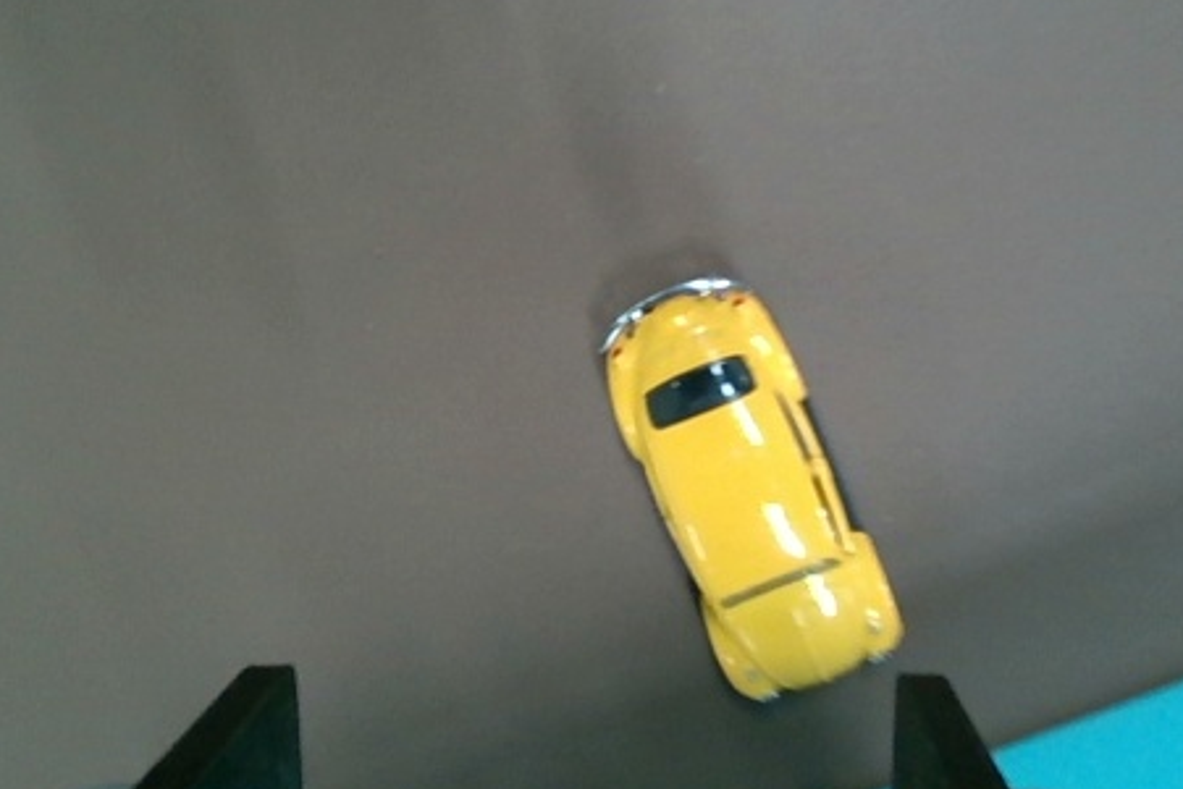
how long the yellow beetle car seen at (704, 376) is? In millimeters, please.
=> The longest side of the yellow beetle car seen at (704, 376) is approximately 105 millimeters.
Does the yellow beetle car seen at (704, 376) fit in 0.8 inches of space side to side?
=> No
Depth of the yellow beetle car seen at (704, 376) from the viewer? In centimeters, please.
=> Measured from the camera, the yellow beetle car seen at (704, 376) is 24.1 centimeters away.
